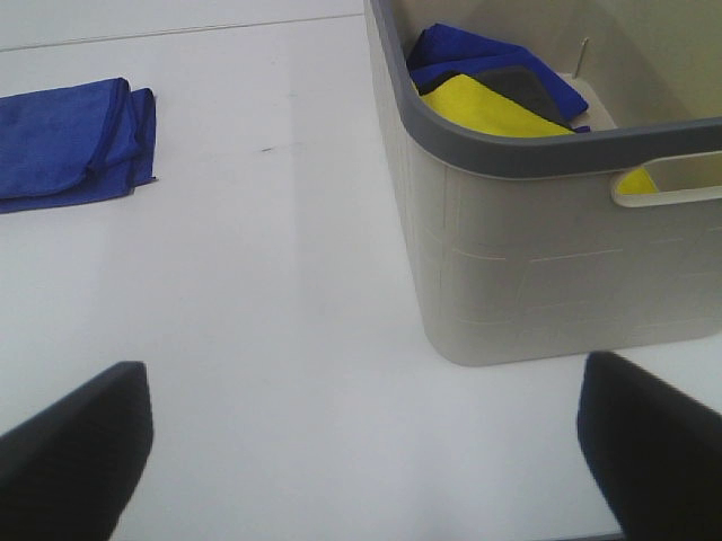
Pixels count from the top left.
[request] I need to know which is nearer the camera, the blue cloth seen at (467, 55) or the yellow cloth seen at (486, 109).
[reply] the yellow cloth
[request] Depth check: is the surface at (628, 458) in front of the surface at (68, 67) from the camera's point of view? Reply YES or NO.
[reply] YES
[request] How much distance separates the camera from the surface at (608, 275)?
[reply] Looks like 300 mm.
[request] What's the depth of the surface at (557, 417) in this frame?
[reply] The surface at (557, 417) sits about 367 mm away.
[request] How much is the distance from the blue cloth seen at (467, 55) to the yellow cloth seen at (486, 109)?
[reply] Roughly 113 mm in a straight line.
